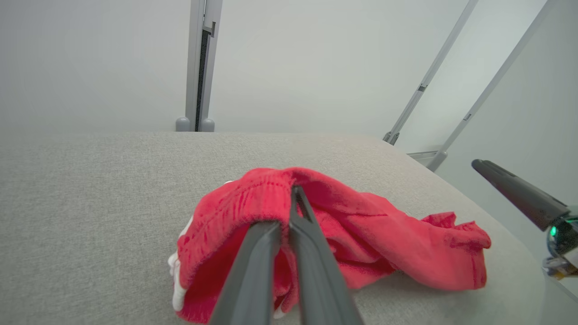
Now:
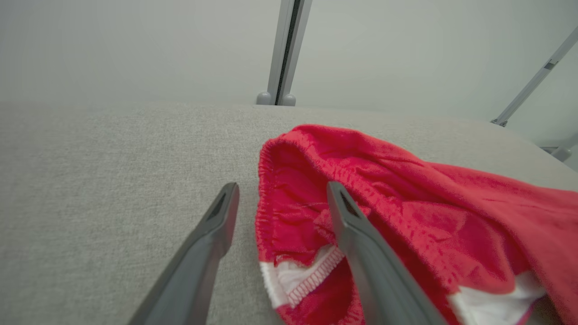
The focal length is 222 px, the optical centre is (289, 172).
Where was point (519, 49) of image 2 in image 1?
[396, 77]
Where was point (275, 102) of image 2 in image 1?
[195, 125]
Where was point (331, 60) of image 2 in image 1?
[242, 89]
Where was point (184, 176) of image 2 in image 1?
[78, 194]
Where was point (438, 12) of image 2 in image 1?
[325, 51]
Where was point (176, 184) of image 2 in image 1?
[71, 201]
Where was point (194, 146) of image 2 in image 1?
[90, 170]
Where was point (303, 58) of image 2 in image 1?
[216, 87]
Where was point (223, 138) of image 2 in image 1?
[119, 162]
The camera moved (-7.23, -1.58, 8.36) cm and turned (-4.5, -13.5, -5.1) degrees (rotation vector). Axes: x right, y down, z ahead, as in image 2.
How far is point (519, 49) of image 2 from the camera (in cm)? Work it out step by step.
In image 1: (396, 77)
Lens distortion: too large to triangulate
Estimated depth ≈ 71.6 cm
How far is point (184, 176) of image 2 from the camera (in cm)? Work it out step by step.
In image 1: (78, 194)
Lens distortion: too large to triangulate
Estimated depth ≈ 16.9 cm
